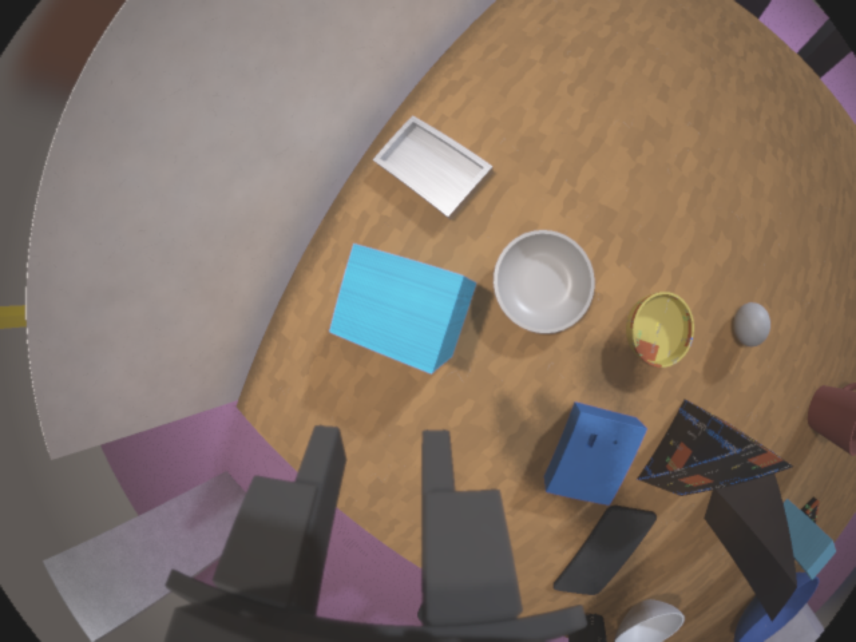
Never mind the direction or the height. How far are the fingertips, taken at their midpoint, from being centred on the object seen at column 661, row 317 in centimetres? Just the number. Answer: 18.1
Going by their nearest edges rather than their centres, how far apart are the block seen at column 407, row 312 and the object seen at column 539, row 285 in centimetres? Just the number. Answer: 1.7
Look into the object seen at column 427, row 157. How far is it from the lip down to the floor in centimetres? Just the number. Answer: 0.9
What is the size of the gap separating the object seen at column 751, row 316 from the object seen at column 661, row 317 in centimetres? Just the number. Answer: 5.9
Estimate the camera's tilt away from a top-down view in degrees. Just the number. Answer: 16
